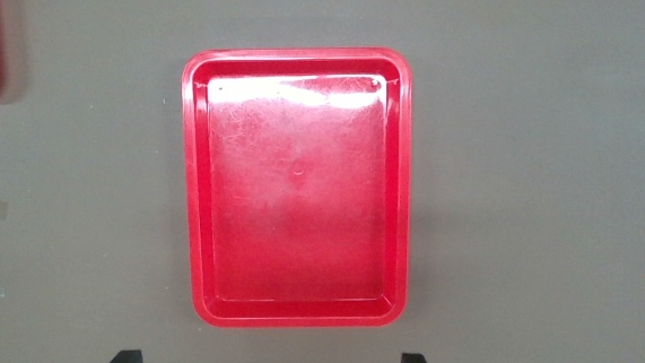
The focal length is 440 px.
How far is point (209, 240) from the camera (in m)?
0.546
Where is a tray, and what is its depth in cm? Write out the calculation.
Location: (298, 134)
Edges: (296, 48), (299, 324)
Size in pixels = √((299 − 296)² + (324 − 48)²) = 276 px
Real size ≈ 32.9 cm
Depth = focal length × real size / size in pixels = 440 × 32.9 / 276 = 52.4 cm
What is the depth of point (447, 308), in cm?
56.9
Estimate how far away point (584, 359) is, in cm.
57.7
